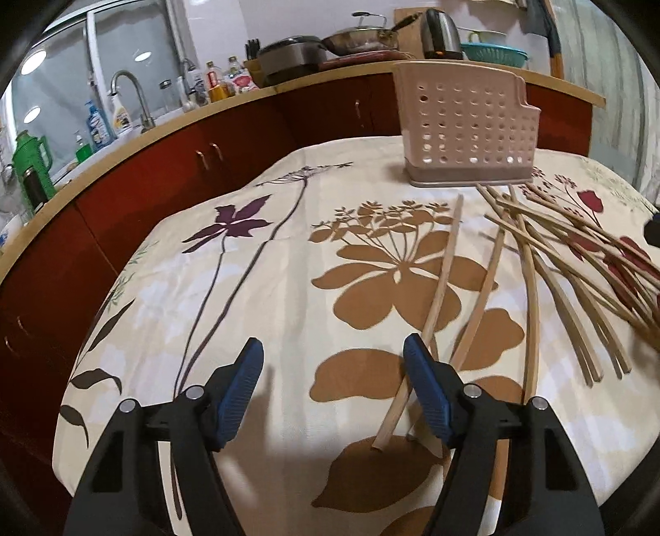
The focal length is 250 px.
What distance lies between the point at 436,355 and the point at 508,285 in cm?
7.9

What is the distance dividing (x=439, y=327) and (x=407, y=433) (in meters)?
0.064

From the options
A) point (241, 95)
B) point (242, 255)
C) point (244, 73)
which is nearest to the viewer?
point (242, 255)

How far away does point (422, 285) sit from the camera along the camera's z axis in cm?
16.5

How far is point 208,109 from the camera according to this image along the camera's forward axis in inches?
22.10

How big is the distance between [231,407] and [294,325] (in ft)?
0.299

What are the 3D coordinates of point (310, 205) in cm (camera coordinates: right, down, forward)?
(-2.4, -8.2, 28.1)

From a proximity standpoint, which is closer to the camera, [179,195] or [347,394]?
[347,394]

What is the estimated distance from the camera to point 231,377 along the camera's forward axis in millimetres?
83

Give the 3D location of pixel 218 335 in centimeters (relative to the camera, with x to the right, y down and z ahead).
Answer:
(-8.2, 4.2, 16.7)

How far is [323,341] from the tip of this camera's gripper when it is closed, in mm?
19

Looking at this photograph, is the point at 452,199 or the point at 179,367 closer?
the point at 179,367

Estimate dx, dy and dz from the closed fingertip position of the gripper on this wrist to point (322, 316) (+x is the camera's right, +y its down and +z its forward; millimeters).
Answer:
(-6, -9, 32)

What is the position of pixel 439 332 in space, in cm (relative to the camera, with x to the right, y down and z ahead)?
(6.2, 3.2, 13.5)

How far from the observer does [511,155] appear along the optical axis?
0.733 feet

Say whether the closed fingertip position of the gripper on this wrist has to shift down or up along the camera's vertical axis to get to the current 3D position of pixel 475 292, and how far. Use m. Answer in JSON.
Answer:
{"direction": "up", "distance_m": 0.025}

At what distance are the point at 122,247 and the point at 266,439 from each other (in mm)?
629

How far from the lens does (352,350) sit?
0.459ft

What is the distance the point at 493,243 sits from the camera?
180 mm

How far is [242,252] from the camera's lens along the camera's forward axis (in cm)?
23.7

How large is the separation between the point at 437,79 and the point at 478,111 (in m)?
0.057

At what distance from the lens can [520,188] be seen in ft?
0.782

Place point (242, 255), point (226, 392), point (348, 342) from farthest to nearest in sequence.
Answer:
point (242, 255)
point (348, 342)
point (226, 392)

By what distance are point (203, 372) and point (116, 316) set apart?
18.2cm

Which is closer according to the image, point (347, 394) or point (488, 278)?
point (347, 394)

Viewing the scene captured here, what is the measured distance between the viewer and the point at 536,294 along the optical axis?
5.16 inches

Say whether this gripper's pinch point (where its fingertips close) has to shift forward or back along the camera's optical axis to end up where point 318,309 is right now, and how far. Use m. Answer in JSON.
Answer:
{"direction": "forward", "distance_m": 0.038}
